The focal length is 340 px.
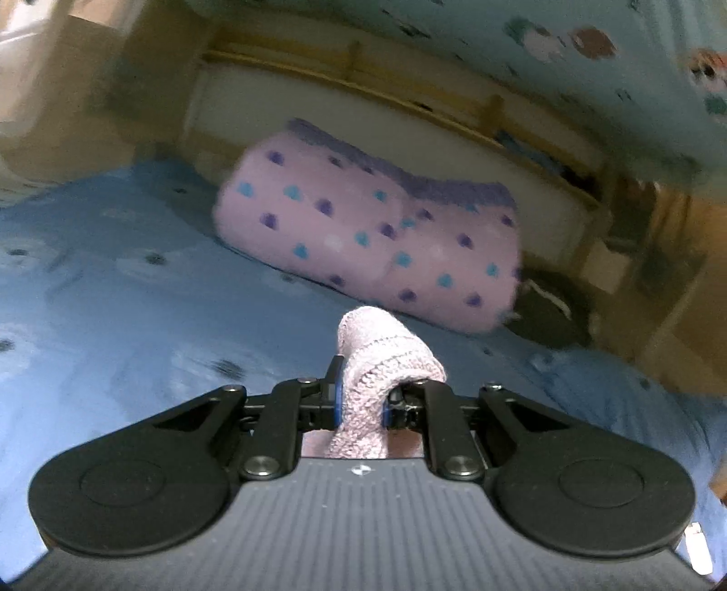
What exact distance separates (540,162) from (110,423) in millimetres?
1469

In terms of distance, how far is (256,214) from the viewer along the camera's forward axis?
81.6 centimetres

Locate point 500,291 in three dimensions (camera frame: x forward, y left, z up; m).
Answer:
(0.882, -0.373, -0.013)

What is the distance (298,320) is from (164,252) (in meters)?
0.39

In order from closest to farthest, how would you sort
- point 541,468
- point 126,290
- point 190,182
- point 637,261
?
1. point 541,468
2. point 126,290
3. point 637,261
4. point 190,182

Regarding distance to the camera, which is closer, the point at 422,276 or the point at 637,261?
the point at 422,276

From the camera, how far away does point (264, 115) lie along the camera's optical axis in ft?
4.16

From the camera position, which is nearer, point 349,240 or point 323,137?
point 349,240

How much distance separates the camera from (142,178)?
1050mm

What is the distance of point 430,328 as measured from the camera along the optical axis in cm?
93.8

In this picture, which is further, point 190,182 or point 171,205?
point 190,182

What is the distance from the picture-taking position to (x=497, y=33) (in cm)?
62.0

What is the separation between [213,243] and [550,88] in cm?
116.0

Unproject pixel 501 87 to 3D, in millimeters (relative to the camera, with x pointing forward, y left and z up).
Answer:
(1165, -573, 834)

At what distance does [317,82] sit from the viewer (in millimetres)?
1201

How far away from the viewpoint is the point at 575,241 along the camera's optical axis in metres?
1.40

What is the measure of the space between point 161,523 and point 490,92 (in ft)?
5.03

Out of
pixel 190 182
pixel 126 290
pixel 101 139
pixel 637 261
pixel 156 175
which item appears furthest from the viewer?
pixel 190 182

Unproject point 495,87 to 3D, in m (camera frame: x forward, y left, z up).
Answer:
(1.170, -0.550, 0.833)

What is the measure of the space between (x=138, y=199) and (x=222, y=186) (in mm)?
489

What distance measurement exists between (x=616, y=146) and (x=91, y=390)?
68.91 inches

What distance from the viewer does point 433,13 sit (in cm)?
64.6

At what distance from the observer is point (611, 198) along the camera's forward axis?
1.19 meters
